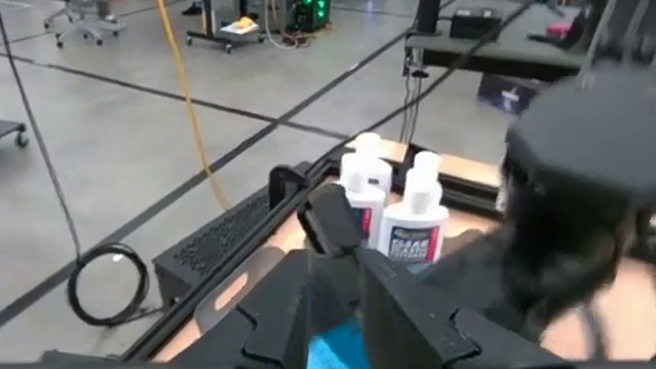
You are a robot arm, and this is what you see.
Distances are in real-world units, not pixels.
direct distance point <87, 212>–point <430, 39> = 1.72 m.
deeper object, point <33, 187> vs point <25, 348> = Point <33, 187>.
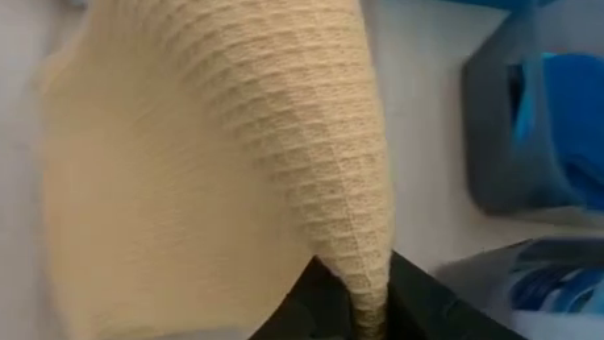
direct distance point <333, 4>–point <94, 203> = 0.12 m.
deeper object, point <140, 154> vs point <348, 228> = Point <140, 154>.
